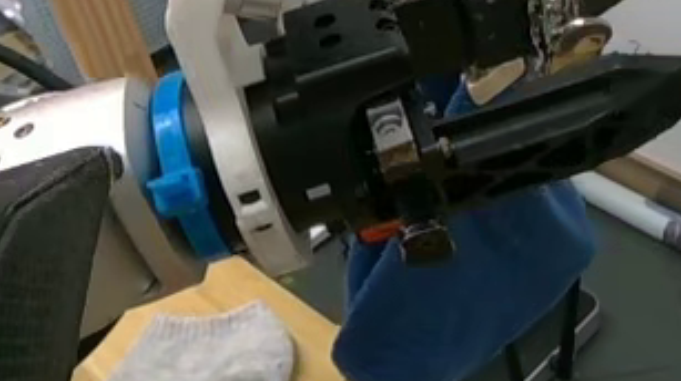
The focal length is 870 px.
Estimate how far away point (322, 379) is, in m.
0.428
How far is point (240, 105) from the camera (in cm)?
20.1
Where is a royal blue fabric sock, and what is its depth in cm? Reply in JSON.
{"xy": [422, 326], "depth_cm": 32.1}
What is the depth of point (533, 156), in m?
0.204
